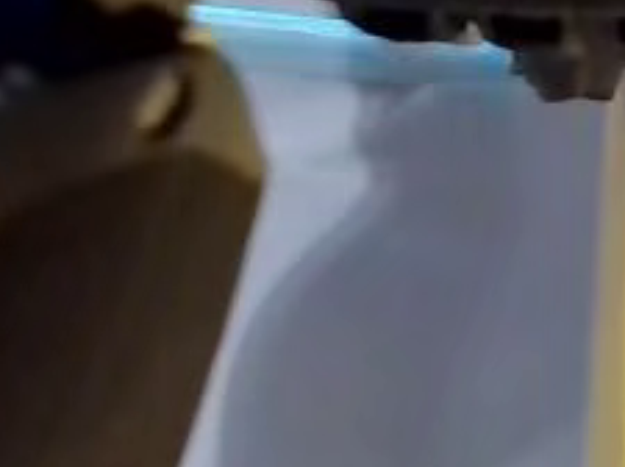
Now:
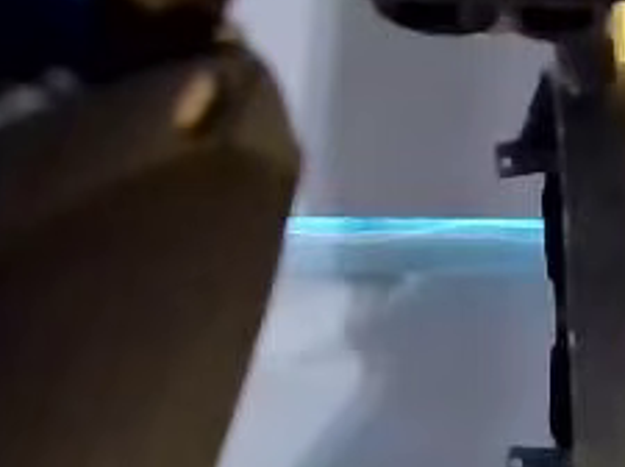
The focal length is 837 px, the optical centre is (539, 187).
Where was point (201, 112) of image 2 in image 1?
on the gripper
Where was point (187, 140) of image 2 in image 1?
on the gripper
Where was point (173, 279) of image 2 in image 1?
on the gripper
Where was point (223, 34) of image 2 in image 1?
on the gripper
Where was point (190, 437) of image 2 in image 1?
on the gripper
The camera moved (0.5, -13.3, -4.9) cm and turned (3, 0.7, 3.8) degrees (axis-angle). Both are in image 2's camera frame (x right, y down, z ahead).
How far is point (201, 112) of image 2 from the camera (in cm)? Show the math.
In image 1: it moves with the camera, so can't triangulate
Depth ≈ 5.8 cm
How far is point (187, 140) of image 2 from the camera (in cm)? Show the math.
In image 1: it moves with the camera, so can't triangulate
Depth ≈ 5.8 cm
